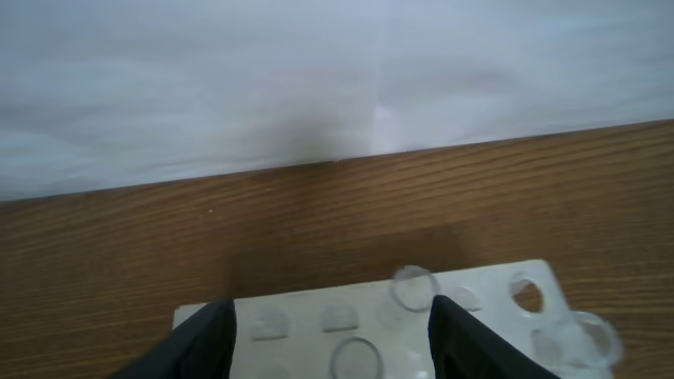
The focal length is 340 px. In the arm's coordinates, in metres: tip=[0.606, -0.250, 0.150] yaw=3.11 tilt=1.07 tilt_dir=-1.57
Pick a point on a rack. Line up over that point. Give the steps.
Rack: at (369, 320)
Spot straight below the gripper: (339, 356)
Gap right in the image ≈ 0.014 m
Gap up in the image ≈ 0.014 m
Image right, in the arm's axes = (cos(yaw), sin(yaw)) = (cos(3.11), sin(3.11)) = (-1.000, 0.032)
Image up, in the arm's axes = (-sin(yaw), cos(yaw)) = (-0.032, -1.000)
Move = gap right · image right + gap up · image up = 0.014 · (-1.000, 0.032) + 0.014 · (-0.032, -1.000) = (-0.014, -0.014) m
New position = tip + move = (0.606, -0.250) + (-0.014, -0.014) = (0.592, -0.264) m
Distance to move = √((-0.014)² + (-0.014)²) = 0.01980 m
Lined up to begin with (within 0.02 m)? 0.01980 < 0.02, so yes
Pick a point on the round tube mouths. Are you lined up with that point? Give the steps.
Round tube mouths: at (413, 286)
Spot straight below the gripper: (339, 356)
Gap right in the image ≈ 0.035 m
Gap up in the image ≈ 0.030 m
Image right, in the arm's axes = (cos(yaw), sin(yaw)) = (cos(3.11), sin(3.11)) = (-1.000, 0.032)
Image up, in the arm's axes = (-sin(yaw), cos(yaw)) = (-0.032, -1.000)
Move = gap right · image right + gap up · image up = 0.035 · (-1.000, 0.032) + 0.030 · (-0.032, -1.000) = (-0.036, -0.029) m
New position = tip + move = (0.606, -0.250) + (-0.036, -0.029) = (0.570, -0.279) m
Distance to move = √((-0.036)² + (-0.029)²) = 0.046 m
Lined up (within 0.02 m)? 0.046 ≥ 0.02, so no
